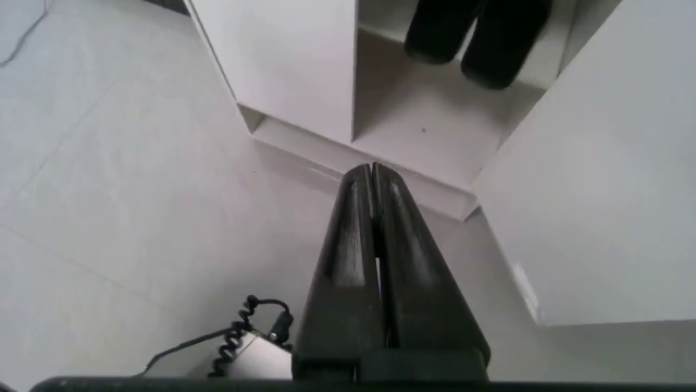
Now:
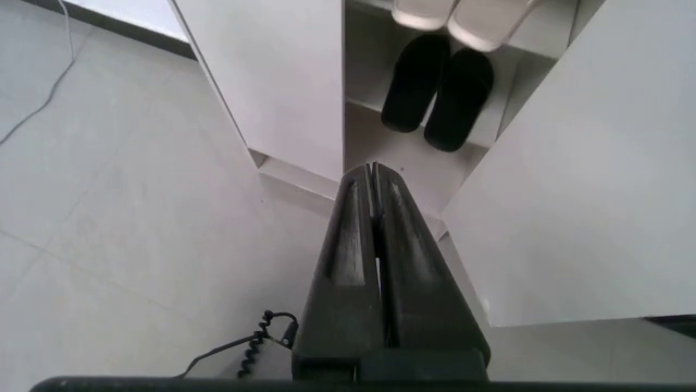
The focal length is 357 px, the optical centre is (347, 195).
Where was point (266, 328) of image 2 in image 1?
[249, 318]
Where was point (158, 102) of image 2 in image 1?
[140, 60]
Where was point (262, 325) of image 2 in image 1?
[243, 314]
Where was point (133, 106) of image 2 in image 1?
[111, 63]
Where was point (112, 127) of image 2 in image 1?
[86, 87]
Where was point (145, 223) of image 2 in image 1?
[116, 194]
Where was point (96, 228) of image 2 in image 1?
[59, 198]
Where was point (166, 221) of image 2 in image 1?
[141, 192]
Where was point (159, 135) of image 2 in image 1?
[139, 96]
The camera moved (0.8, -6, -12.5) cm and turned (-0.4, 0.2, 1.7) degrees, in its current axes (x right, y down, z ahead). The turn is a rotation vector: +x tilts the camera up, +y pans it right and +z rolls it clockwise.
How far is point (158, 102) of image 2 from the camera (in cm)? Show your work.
In image 1: (140, 60)
Lens distortion: small
With the camera's turn undone = (140, 60) rotated by (0.4, -0.2, -1.7) degrees = (134, 63)
Parallax in y = 63 − 102 = -39 px
Pixels from centre = 63 − 195 = -132 px
Depth = (focal length × move down − pixels from centre × move ahead) / parallax = (357 × (-6) − (-132) × (-12.5)) / (-39) = (-2142 − 1650) / (-39) = -3792 / (-39) = 97.2 cm
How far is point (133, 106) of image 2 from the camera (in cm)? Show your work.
In image 1: (111, 63)
Lens distortion: small
With the camera's turn undone = (111, 63) rotated by (0.4, -0.2, -1.7) degrees = (105, 67)
Parallax in y = 67 − 106 = -39 px
Pixels from centre = 67 − 195 = -128 px
Depth = (focal length × move down − pixels from centre × move ahead) / parallax = (357 × (-6) − (-128) × (-12.5)) / (-39) = (-2142 − 1600) / (-39) = -3742 / (-39) = 95.9 cm
